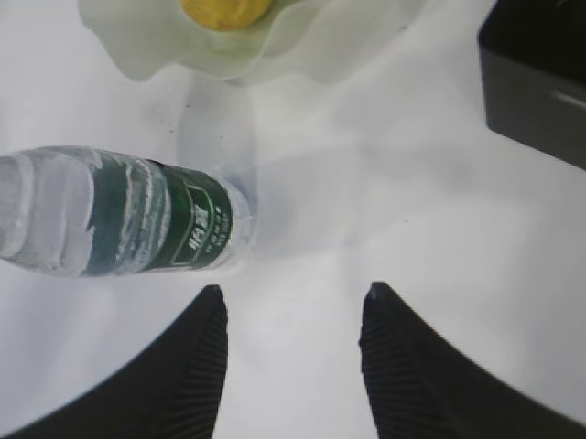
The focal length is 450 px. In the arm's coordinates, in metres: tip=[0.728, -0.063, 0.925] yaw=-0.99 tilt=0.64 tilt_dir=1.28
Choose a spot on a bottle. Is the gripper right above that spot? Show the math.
Bottle: pixel (86, 212)
Going straight down, the gripper lands at: (394, 257)
Error right in the picture ≈ -0.096 m
Error up in the picture ≈ 0.025 m
Picture right, in the arm's axes = (cos(yaw), sin(yaw)) = (cos(-0.99), sin(-0.99)) = (0.549, -0.836)
Picture up, in the arm's axes = (-sin(yaw), cos(yaw)) = (0.836, 0.549)
Move = error right × picture right + error up × picture up = -0.096 × (0.549, -0.836) + 0.025 × (0.836, 0.549) = (-0.032, 0.094) m
Target = tip + move = (0.728, -0.063) + (-0.032, 0.094) = (0.696, 0.031) m
Distance to move = √((-0.032)² + 0.094²) = 0.099 m
Lined up (within 0.02 m)? 0.099 ≥ 0.02, so no
